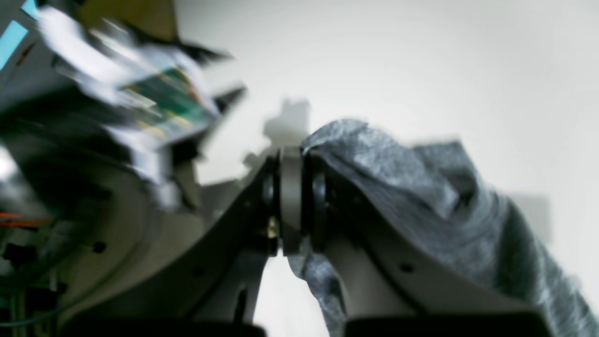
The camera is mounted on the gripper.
the spot at (395, 85) depth estimate: 26.9 centimetres
dist the spot at (423, 49) to the spot at (395, 85): 5.1 centimetres
distance from camera to the spot at (423, 49): 27.3 centimetres
the spot at (253, 206)/the spot at (539, 49) closer to camera: The spot at (253, 206)
